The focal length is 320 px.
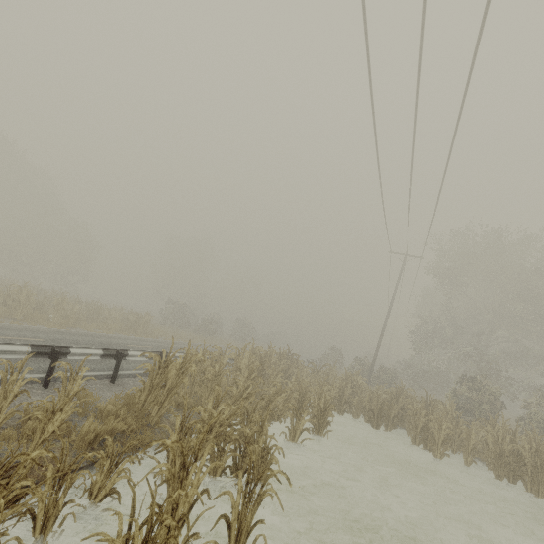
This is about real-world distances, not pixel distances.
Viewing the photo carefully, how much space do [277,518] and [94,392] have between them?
17.4 ft

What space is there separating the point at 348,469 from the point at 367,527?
10.1 feet

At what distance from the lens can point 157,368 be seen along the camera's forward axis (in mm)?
6964

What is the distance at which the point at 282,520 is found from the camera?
6.00 m

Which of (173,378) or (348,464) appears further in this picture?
(348,464)

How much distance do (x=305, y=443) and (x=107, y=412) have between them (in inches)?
278

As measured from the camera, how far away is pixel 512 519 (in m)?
8.51

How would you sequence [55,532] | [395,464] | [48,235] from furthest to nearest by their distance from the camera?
[48,235] > [395,464] > [55,532]

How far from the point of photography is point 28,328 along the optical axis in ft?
42.7

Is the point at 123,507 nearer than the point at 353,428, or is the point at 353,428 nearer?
the point at 123,507

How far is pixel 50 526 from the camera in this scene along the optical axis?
3412 millimetres

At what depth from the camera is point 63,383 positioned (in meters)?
5.55

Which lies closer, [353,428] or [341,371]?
[353,428]

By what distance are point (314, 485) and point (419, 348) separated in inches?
933

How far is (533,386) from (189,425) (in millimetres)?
30334

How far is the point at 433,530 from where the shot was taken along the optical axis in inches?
283

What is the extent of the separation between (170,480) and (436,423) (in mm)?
10759

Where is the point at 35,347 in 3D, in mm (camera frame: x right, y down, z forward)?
(-5511, 1765, 7240)

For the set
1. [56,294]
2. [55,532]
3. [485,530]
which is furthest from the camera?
[56,294]
